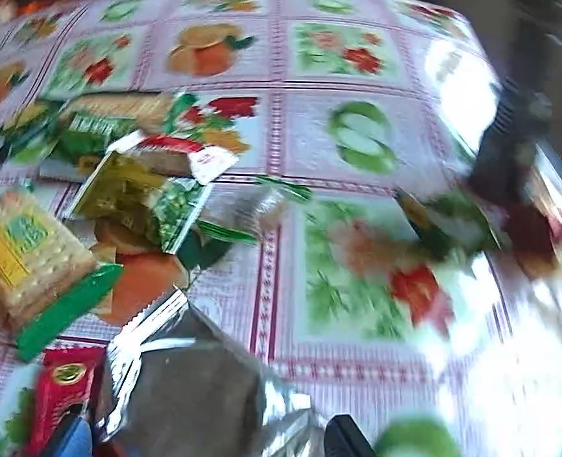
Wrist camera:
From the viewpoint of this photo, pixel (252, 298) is 181 millimeters away.
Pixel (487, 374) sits 159 millimeters from the camera.
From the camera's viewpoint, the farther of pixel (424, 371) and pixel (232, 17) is pixel (232, 17).
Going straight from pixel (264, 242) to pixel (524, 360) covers 148 millimeters.
